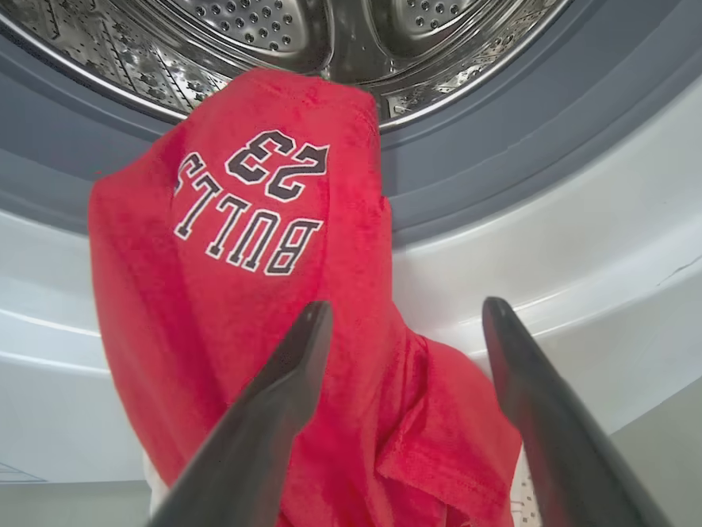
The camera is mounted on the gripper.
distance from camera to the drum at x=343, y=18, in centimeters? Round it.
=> Depth: 37 cm.
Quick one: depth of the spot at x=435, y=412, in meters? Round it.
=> Maybe 0.18 m.
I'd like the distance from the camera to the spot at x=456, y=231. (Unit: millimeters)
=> The depth is 164 mm.
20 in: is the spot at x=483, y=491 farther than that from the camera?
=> No.
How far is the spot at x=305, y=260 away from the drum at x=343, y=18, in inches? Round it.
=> They're about 13 in apart.
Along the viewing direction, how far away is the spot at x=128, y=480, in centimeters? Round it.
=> Close to 40 cm.
